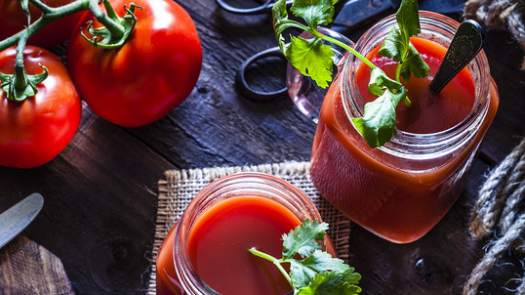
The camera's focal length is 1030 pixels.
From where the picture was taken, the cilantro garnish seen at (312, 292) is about 498 millimeters away.
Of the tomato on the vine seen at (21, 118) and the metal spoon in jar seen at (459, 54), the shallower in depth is the metal spoon in jar.
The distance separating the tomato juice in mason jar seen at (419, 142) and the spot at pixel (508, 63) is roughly 154 millimeters.
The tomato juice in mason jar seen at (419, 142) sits 511 millimeters from the camera.
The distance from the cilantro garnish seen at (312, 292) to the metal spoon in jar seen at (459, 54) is 134 millimeters.
